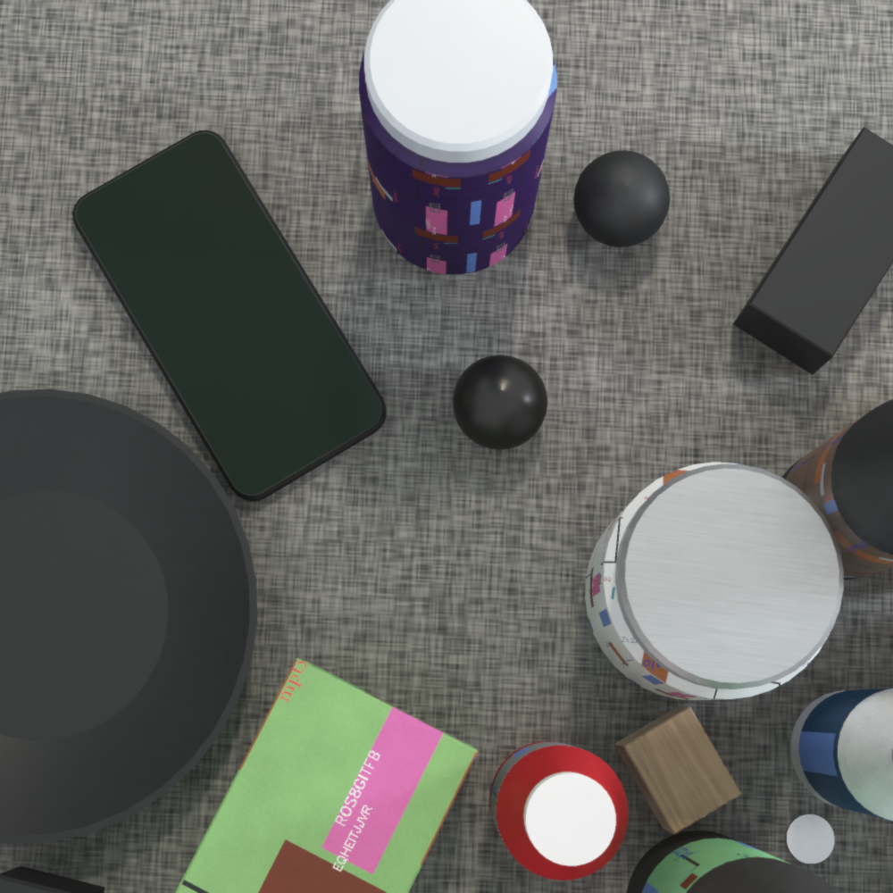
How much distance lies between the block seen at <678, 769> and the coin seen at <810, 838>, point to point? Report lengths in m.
0.071 metres
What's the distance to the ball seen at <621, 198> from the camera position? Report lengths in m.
0.634 metres
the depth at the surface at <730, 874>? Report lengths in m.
0.494 metres
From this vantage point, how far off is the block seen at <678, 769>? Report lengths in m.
0.603 metres
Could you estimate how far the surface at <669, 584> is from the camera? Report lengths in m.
0.549 metres
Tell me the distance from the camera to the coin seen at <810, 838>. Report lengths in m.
0.629 metres
